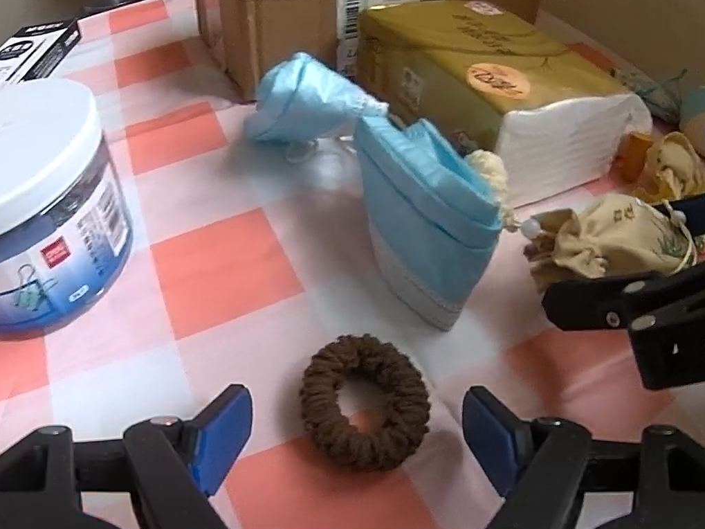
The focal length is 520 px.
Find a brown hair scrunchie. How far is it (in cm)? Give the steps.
Position in the image: (405, 404)
Edges: (361, 335), (367, 473)
Size in pixels = √((367 - 361)² + (473 - 335)²) = 138 px
Actual size ≈ 4.6 cm
Distance = focal length × actual size / size in pixels = 520 × 4.6 / 138 = 17.3 cm
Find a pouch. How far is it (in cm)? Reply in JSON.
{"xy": [606, 237], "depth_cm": 19.3}
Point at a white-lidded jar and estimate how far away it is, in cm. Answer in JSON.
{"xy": [11, 196], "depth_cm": 14.4}
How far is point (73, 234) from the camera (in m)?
0.173
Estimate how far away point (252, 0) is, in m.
0.247
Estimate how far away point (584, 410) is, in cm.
17.3
